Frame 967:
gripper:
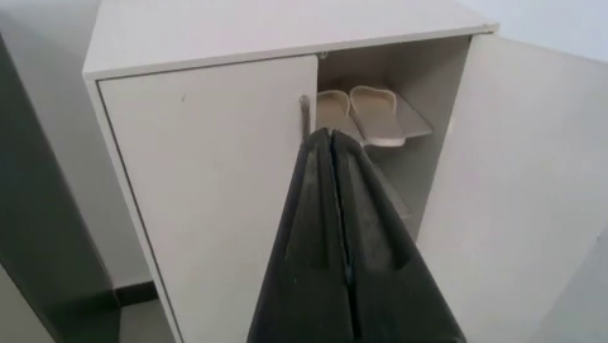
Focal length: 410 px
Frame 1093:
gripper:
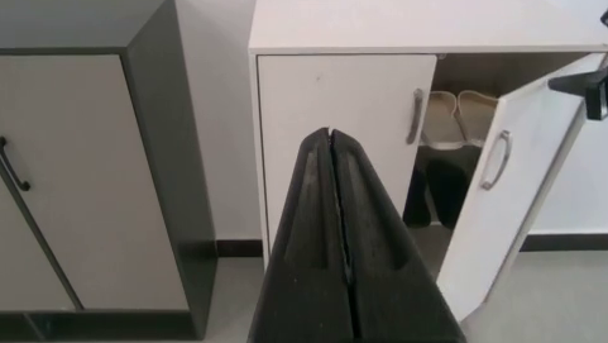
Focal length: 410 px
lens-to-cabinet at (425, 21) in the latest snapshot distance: 65.1 cm
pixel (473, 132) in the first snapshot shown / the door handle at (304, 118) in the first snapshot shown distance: 26.7 cm
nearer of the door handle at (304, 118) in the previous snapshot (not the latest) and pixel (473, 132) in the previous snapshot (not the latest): the door handle at (304, 118) in the previous snapshot (not the latest)
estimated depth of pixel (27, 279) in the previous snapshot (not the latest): 60.2 cm
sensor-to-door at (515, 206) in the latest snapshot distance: 73.8 cm
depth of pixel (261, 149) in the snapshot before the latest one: 54.7 cm
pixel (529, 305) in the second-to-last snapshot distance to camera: 72.4 cm
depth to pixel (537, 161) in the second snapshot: 68.0 cm
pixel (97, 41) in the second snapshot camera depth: 57.4 cm
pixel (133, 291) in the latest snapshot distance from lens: 90.0 cm
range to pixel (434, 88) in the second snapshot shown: 90.6 cm
